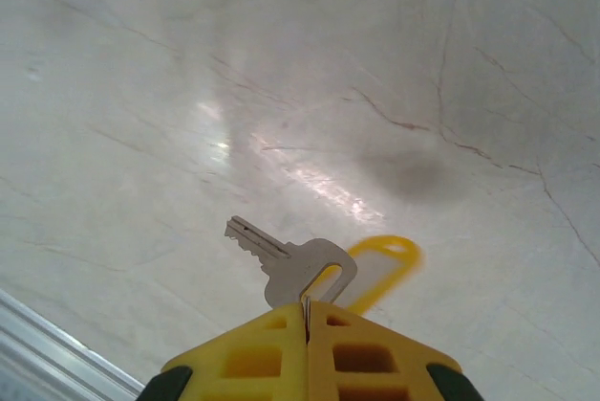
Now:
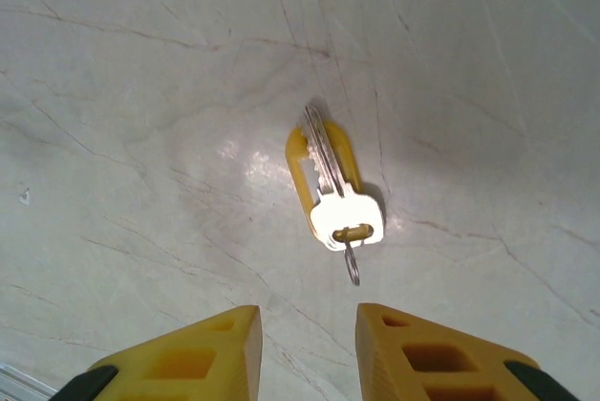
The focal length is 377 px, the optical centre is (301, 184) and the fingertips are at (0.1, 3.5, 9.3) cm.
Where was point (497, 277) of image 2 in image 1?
[527, 215]
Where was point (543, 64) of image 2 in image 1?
out of view
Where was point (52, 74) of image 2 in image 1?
out of view
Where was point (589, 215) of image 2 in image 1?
out of view
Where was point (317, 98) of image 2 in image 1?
out of view
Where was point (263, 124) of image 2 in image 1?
[324, 17]
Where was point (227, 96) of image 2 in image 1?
out of view
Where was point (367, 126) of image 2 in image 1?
[436, 33]
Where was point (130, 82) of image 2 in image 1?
out of view
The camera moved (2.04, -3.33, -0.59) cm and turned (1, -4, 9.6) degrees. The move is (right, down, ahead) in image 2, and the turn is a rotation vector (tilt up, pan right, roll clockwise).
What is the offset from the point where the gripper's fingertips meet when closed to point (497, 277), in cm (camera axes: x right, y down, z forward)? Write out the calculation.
Same point in image 1: (527, 215)
Lens distortion: small
Corrected for the turn = (527, 215) rotated by (-1, 4, -9.6) degrees = (567, 181)
Parallax in y = 181 − 277 = -96 px
Pixels from centre = 181 − 184 = -3 px
Depth = (focal length × move down − pixels from centre × move ahead) ÷ parallax = (377 × (-3.33) − (-3) × (-0.59)) ÷ (-96) = (-1255.41 − 1.77) ÷ (-96) = -1257.18 ÷ (-96) = 13.1 cm
Right of the camera = (x − centre x) × depth ÷ focal length = (497 − 301) × 13.1 ÷ 377 = 6.8 cm
Down from the camera = (y − centre y) × depth ÷ focal length = (277 − 184) × 13.1 ÷ 377 = 3.2 cm
Offset = (right, down, depth) − fingertips = (6.8, 3.2, 13.1) − (0.1, 3.5, 9.3) = (6.7, -0.3, 3.8) cm
Would the fingertips close on that exact spot? no
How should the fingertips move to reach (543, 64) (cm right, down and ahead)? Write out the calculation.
Same point in image 1: out of view, so can't triangulate
Estimated depth ≈ 9.9 cm
Right of the camera = (x − centre x) × depth ÷ focal length = (543 − 301) × 9.9 ÷ 377 = 6.4 cm
Down from the camera = (y − centre y) × depth ÷ focal length = (64 − 184) × 9.9 ÷ 377 = -3.2 cm
Offset = (right, down, depth) − fingertips = (6.4, -3.2, 9.9) − (0.1, 3.5, 9.3) = (6.3, -6.7, 0.6) cm
Would the fingertips close on that exact spot? no
